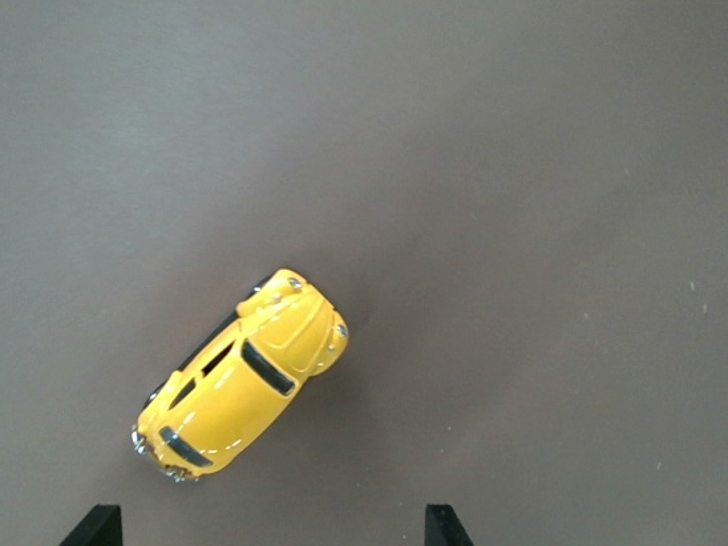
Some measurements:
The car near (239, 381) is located 6.6 centimetres from the end effector's fingertips.
